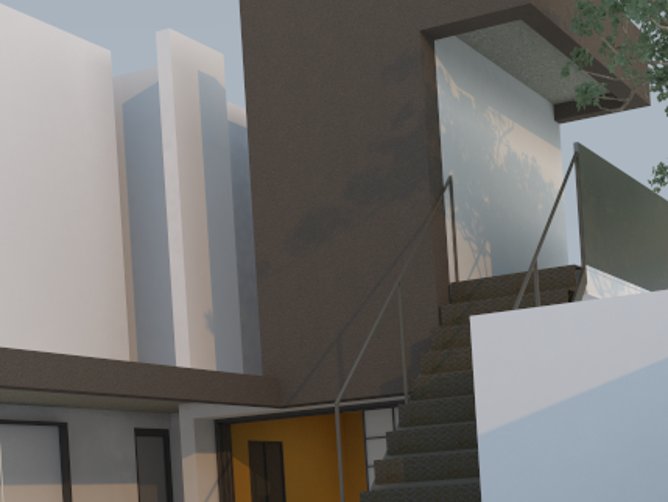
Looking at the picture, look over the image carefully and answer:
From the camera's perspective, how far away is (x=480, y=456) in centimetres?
908

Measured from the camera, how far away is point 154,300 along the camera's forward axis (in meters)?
14.5

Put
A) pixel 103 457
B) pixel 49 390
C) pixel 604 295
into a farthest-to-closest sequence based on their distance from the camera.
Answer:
pixel 103 457
pixel 604 295
pixel 49 390

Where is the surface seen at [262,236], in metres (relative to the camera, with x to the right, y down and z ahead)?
(-0.65, -0.13, 12.62)

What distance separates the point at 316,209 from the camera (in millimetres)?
12392

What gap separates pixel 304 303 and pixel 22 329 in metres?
2.54

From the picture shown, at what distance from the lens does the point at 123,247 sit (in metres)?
14.7

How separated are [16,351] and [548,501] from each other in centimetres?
370

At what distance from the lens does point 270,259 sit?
1255cm

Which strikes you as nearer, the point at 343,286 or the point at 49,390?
the point at 49,390

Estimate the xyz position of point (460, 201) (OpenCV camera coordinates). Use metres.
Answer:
(1.12, -0.42, 12.48)

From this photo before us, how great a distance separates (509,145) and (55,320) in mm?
4714

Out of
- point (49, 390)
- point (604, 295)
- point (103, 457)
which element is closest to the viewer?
point (49, 390)

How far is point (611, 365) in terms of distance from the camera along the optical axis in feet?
28.7

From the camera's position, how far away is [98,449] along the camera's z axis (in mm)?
13033

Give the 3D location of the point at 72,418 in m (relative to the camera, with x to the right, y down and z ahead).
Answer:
(-2.45, 1.55, 12.76)

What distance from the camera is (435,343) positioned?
1142 cm

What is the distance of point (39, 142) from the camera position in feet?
42.8

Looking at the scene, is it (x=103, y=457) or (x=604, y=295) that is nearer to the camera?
(x=604, y=295)

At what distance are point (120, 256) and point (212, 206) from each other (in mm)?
1043

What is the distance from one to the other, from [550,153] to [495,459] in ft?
21.3

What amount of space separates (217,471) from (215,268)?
6.66ft

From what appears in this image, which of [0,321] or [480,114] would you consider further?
[480,114]
